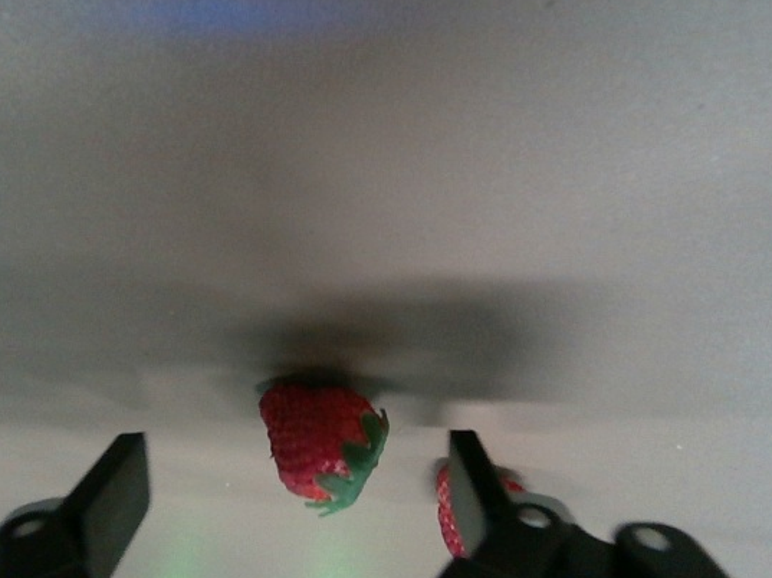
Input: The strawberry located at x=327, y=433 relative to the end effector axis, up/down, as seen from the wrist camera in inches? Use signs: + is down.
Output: -0.5
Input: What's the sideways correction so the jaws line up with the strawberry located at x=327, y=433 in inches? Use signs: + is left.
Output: -0.3
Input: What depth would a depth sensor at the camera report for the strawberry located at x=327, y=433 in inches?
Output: 5.7
